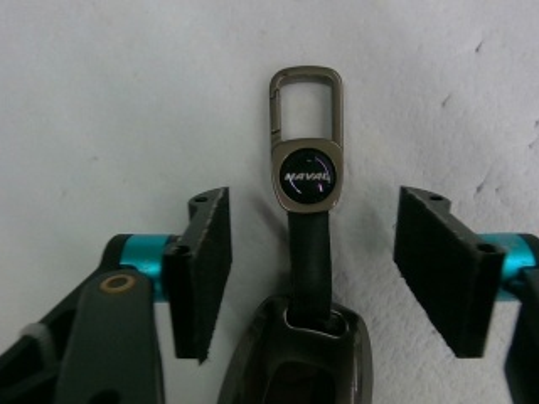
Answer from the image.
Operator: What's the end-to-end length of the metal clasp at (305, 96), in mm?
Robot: I make the metal clasp at (305, 96) about 43 millimeters.
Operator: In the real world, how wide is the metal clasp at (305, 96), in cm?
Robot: I'd put it at 2.1 centimeters.
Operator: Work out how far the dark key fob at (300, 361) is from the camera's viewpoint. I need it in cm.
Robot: Its depth is about 9.2 centimeters.
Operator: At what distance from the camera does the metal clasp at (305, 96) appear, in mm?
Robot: Approximately 110 millimeters.
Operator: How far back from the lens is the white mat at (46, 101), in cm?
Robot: Depth: 11.3 centimeters.
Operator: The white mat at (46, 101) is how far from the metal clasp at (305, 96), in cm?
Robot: It comes to 8.1 centimeters.
